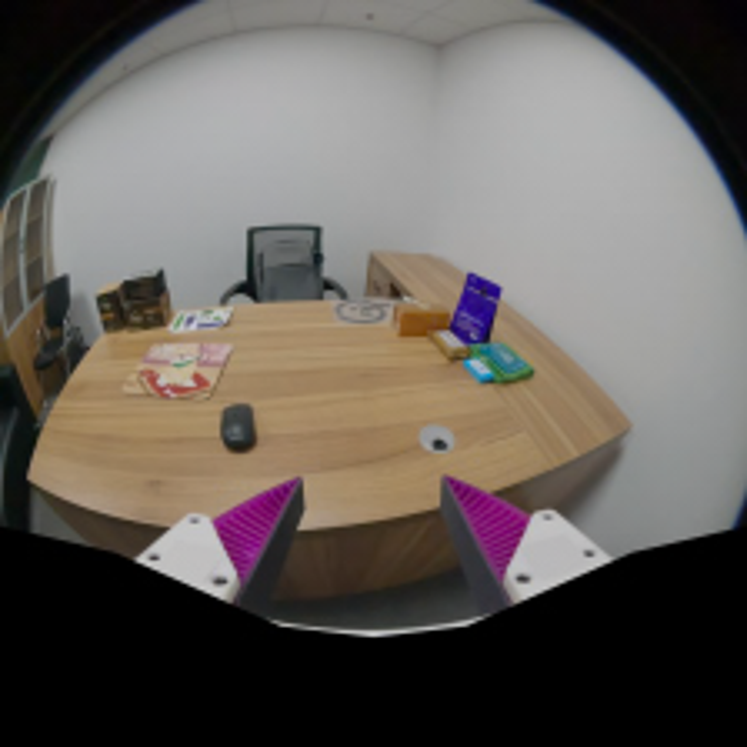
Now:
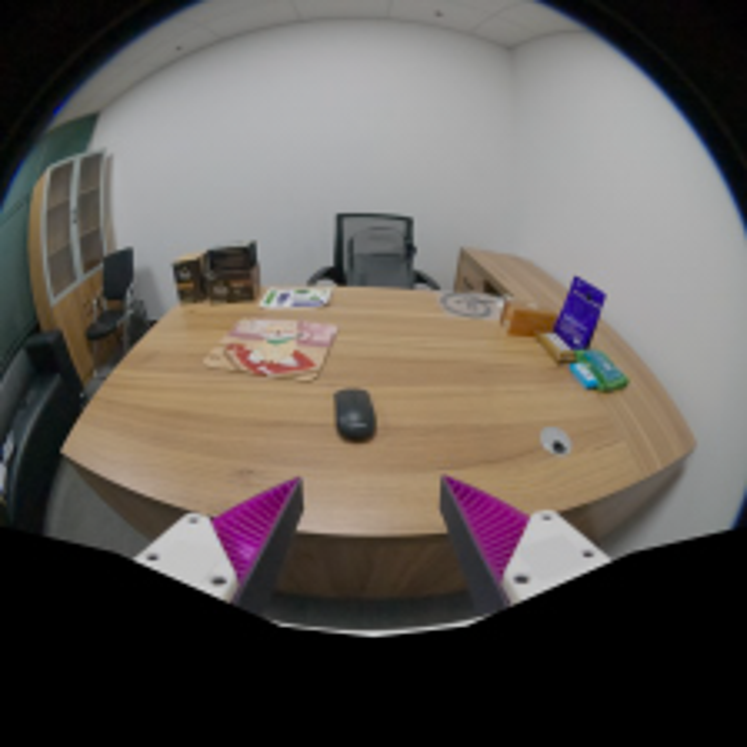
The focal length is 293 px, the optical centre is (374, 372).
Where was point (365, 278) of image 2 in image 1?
[274, 290]
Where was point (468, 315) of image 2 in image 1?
[361, 321]
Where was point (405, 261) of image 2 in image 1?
[312, 270]
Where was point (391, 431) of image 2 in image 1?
[270, 440]
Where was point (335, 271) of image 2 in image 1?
[247, 285]
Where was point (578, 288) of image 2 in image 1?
[473, 284]
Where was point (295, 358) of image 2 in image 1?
[194, 379]
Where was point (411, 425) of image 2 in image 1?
[289, 433]
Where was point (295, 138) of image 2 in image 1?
[214, 154]
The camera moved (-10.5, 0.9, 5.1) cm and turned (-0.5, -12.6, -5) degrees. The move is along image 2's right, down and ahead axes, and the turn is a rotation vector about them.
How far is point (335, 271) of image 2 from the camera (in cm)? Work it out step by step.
Same point in image 1: (247, 285)
Lens distortion: too large to triangulate
Estimated depth ≈ 150.4 cm
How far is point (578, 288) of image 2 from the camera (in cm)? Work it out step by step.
Same point in image 1: (473, 284)
Lens distortion: too large to triangulate
Estimated depth ≈ 63.6 cm
